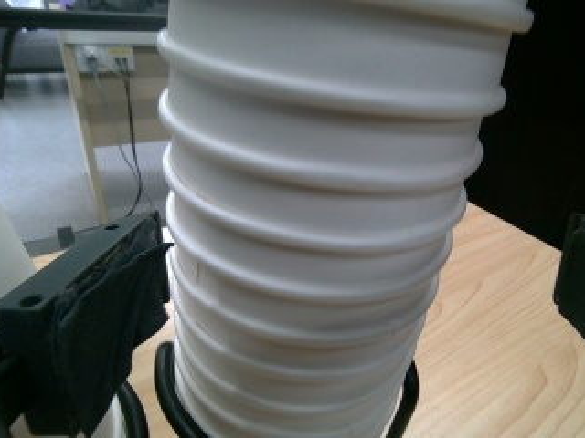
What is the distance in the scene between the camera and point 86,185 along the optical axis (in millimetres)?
1930

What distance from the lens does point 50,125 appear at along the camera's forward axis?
2570mm

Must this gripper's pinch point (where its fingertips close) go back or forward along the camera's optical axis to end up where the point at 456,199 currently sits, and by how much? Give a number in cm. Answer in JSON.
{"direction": "back", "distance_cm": 2.3}

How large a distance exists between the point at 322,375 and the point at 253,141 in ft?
0.210

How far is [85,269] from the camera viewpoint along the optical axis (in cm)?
6.9

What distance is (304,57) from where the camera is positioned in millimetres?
69

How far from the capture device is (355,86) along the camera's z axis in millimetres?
70

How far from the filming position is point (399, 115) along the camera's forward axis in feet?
0.236

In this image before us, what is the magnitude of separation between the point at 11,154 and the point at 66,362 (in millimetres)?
2570

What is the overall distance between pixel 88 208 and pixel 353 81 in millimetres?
1899

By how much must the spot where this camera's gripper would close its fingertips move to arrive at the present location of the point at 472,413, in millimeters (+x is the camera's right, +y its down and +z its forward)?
(115, 135, 168)

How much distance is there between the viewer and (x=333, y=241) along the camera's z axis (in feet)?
0.276

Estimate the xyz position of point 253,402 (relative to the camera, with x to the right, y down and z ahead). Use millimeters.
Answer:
(-10, 48, 104)

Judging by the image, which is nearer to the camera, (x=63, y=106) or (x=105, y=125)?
(x=105, y=125)

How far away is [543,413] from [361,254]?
0.965 feet

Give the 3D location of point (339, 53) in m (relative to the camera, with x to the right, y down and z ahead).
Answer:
(0.008, -0.029, 0.068)

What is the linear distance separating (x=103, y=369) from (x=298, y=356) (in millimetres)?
48

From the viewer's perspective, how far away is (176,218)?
8.8cm

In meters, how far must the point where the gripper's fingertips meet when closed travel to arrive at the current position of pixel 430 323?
0.282

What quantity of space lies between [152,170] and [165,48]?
215.3cm

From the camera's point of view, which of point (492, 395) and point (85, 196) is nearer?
point (492, 395)

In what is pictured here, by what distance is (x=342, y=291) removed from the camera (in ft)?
0.299

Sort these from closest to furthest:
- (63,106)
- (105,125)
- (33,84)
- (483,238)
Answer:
(483,238)
(105,125)
(63,106)
(33,84)

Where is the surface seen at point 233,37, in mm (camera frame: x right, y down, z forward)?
(-11, -33, 73)

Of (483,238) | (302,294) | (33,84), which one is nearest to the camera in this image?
(302,294)

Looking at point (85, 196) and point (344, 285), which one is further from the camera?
point (85, 196)

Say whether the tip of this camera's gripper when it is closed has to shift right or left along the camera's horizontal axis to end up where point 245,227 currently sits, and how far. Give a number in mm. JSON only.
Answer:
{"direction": "left", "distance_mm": 26}
